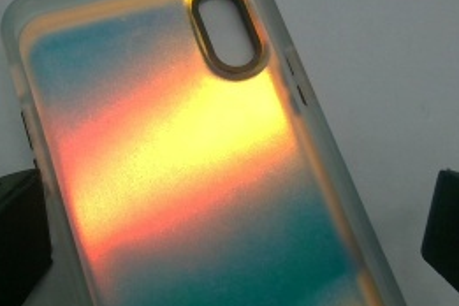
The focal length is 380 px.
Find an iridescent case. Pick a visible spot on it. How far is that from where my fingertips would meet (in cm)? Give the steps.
Where the fingertips would meet: pixel (229, 184), depth ≈ 11.2 cm
Iridescent case: pixel (215, 234), depth ≈ 10.1 cm
Forward = object depth − fingertip depth = 10.1 − 11.2 = -1.1 cm
Right of the fingertips ≈ -0.5 cm
Down from the fingertips ≈ 1.3 cm
Straight-line distance = √(forward² + right² + down²) = √((-1.1)² + (-0.5)² + 1.3²) = 1.8 cm
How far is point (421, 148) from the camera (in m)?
0.11
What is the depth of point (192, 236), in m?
0.10
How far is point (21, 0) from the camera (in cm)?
11.3
